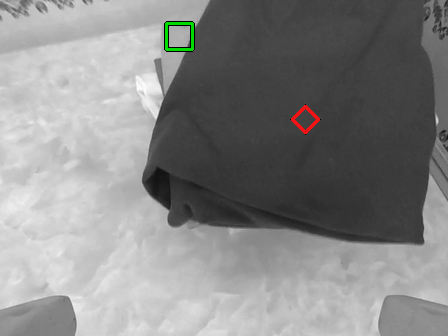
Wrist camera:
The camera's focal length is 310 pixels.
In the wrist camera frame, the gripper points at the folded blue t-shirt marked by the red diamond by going up.
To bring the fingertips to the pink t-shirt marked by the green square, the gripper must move 44 millimeters to the left, 79 millimeters up and 269 millimeters forward.
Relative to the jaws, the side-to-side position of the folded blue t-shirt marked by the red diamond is 59 millimeters to the right.
